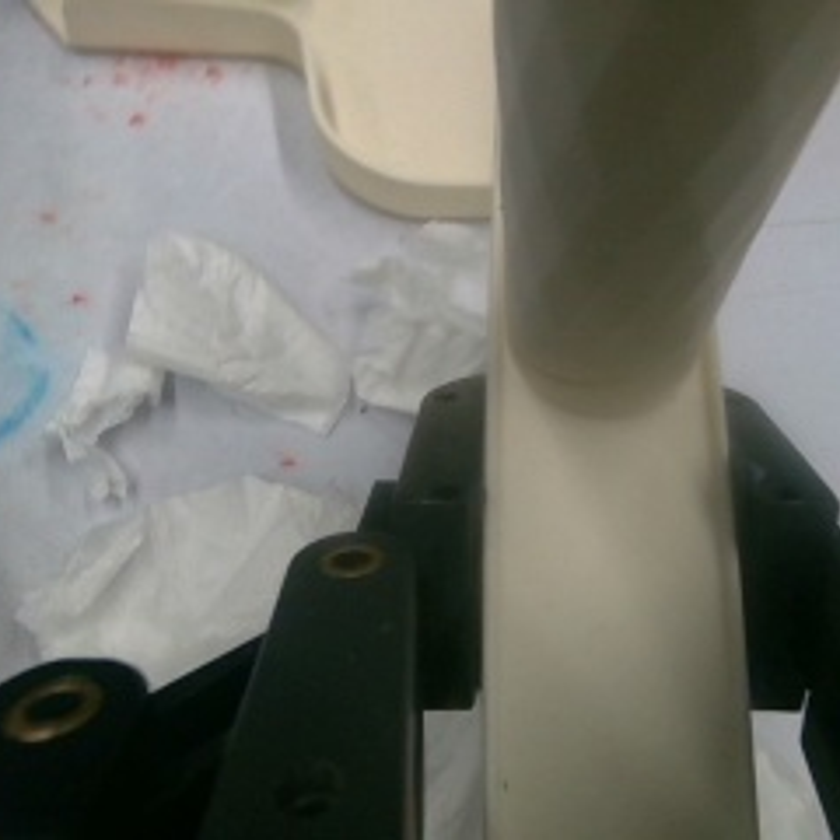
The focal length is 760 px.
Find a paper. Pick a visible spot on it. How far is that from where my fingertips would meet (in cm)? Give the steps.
Where the fingertips would meet: at (579, 478), depth ≈ 11.2 cm
Paper: at (218, 330), depth ≈ 19.7 cm
Forward = object depth - fingertip depth = 19.7 - 11.2 = 8.5 cm
Right of the fingertips ≈ -8.7 cm
Down from the fingertips ≈ -3.2 cm
Distance = sqrt(forward^2 + right^2 + down^2) = sqrt(8.5^2 + (-8.7)^2 + (-3.2)^2) = 12.6 cm
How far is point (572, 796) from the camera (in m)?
0.073
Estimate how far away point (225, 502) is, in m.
0.185
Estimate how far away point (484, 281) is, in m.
0.235
